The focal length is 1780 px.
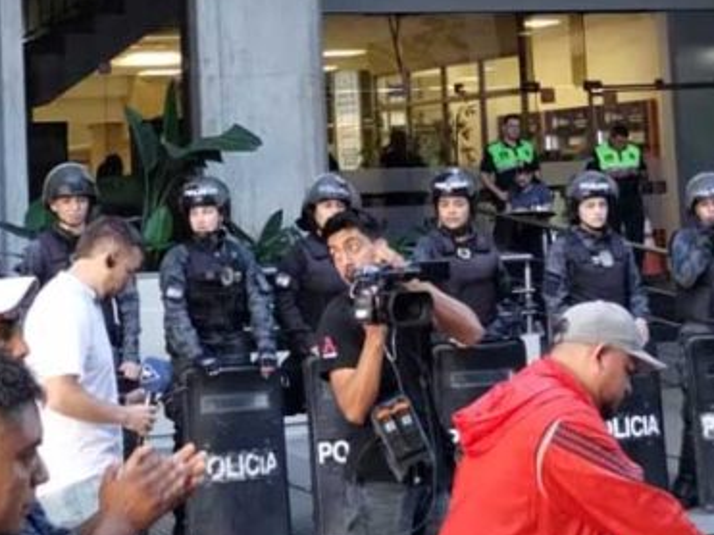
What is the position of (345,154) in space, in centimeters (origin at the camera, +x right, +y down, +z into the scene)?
(-14, -130, 2053)

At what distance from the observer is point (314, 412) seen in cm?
957

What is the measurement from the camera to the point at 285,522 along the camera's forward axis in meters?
9.45

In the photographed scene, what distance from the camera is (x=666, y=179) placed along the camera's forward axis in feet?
71.3

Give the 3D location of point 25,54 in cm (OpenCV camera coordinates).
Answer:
(-331, -213, 1763)

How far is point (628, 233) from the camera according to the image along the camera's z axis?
19525 millimetres

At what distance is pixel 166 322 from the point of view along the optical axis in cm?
964

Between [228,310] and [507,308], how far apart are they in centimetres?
166

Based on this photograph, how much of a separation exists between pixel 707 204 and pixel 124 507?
7601mm

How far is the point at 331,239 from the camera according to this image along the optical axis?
6.62 metres

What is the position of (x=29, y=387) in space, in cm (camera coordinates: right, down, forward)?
(-54, 20, 291)

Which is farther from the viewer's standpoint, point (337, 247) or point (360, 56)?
point (360, 56)

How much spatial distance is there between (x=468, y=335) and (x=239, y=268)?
4.17m

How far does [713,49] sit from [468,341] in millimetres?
16328

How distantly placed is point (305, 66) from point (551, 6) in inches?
223

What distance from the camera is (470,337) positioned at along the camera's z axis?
6.16 meters

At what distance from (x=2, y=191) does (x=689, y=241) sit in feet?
21.8

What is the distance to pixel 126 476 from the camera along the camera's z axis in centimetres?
358

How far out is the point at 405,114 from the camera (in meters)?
20.8
